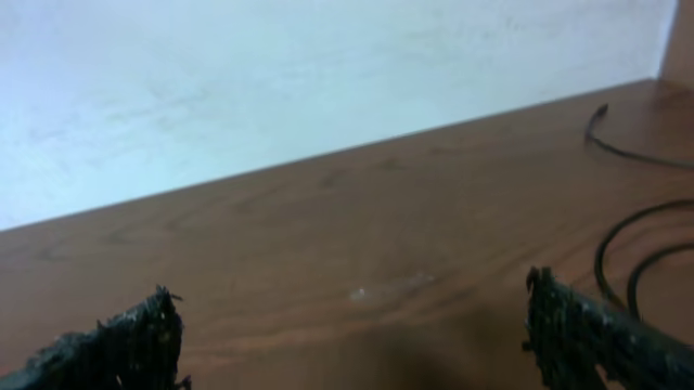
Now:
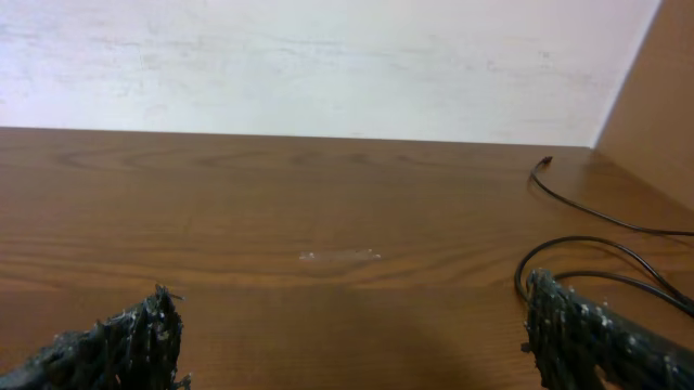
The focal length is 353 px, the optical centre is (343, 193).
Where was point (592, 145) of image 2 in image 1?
[655, 75]
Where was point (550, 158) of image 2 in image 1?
[605, 107]
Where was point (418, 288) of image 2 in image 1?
[484, 309]
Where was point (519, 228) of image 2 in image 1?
[587, 204]
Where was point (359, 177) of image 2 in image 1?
[394, 186]
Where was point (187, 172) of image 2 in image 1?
[222, 224]
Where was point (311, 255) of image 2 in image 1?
[362, 291]
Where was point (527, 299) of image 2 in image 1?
[617, 297]
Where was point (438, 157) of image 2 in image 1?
[475, 140]
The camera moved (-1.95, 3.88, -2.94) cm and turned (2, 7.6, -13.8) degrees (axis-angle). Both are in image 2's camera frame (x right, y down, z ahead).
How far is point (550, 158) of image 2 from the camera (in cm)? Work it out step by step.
In image 1: (605, 107)
Lens distortion: small
Without the rotation = (605, 107) rotated by (-2, -7.6, 13.8) degrees = (548, 180)
Disparity in y = 180 - 158 = 22 px
Pixels from centre = 180 - 193 = -13 px
Depth = (focal length · move down - pixels from centre · move ahead) / disparity = (353 · 3.88 - (-13) · (-2.94)) / 22 = (1369.64 - 38.22) / 22 = 1331.42 / 22 = 60.5 cm
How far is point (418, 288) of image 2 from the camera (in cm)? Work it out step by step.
In image 1: (484, 309)
Lens distortion: small
Without the rotation = (484, 309) rotated by (-2, -7.6, 13.8) degrees = (402, 342)
Disparity in y = 342 - 288 = 54 px
Pixels from centre = 342 - 193 = 149 px
Depth = (focal length · move down - pixels from centre · move ahead) / disparity = (353 · 3.88 - 149 · (-2.94)) / 54 = (1369.64 - (-438.06)) / 54 = 1807.7 / 54 = 33.5 cm
